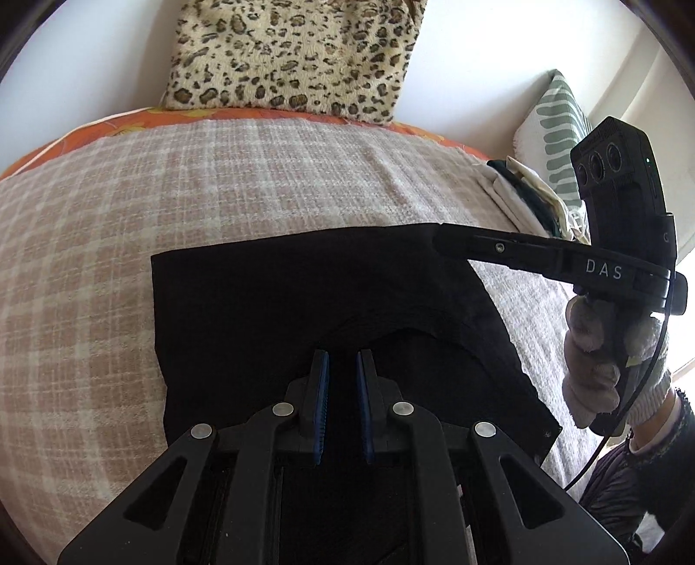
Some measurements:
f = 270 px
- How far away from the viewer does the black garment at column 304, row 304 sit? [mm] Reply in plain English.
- Estimated at 147 millimetres.
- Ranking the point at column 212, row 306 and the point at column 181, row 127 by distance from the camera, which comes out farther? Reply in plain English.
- It's the point at column 181, row 127.
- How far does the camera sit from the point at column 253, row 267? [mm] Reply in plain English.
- It's 148 millimetres away.
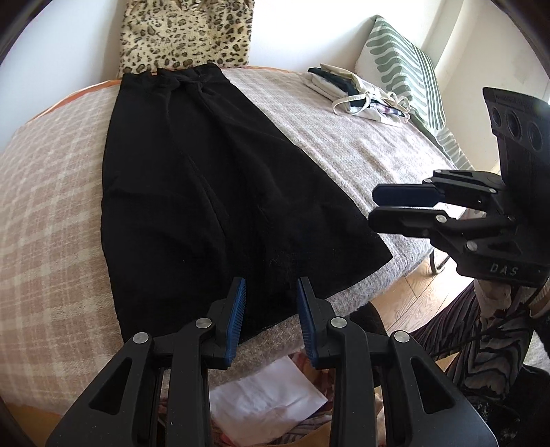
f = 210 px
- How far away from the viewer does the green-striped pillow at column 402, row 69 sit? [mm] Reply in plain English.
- Estimated at 549 millimetres.
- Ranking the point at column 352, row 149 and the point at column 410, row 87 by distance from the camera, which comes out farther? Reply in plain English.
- It's the point at column 410, row 87.
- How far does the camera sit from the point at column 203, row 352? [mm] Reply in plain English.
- It's 63 millimetres away.
